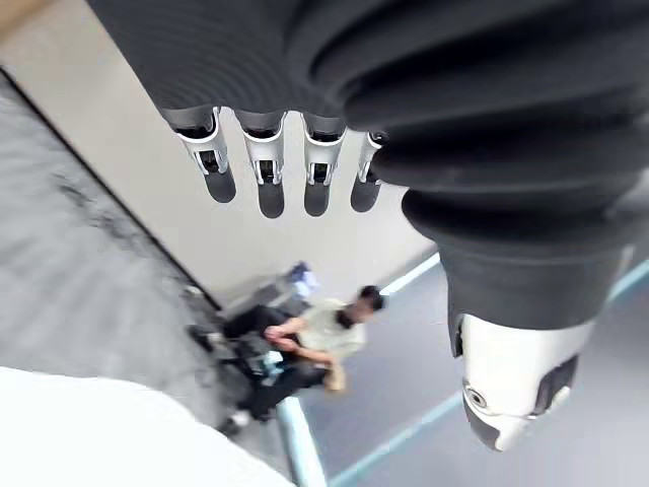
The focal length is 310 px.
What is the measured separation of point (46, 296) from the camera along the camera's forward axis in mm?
1121

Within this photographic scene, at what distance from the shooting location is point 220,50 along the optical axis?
0.068 metres

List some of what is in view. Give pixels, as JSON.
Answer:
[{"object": "person", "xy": [304, 340]}]

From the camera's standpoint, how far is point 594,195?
64mm

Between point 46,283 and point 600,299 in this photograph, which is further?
point 46,283

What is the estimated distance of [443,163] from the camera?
0.215 ft

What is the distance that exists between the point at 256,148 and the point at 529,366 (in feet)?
0.495

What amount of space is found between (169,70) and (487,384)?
0.155 metres

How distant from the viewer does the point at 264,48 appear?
65 millimetres

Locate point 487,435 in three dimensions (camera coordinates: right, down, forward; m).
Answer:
(0.112, 0.132, 0.223)

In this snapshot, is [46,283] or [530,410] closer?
[530,410]

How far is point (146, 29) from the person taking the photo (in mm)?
67

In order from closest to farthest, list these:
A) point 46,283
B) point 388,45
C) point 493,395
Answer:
point 388,45 < point 493,395 < point 46,283

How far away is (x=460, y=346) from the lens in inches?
5.13

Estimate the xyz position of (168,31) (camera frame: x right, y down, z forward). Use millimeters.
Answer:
(-35, -48, 66)

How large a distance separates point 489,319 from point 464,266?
0.024 metres

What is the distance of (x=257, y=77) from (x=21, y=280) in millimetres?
1458

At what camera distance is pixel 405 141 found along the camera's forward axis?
0.072 meters
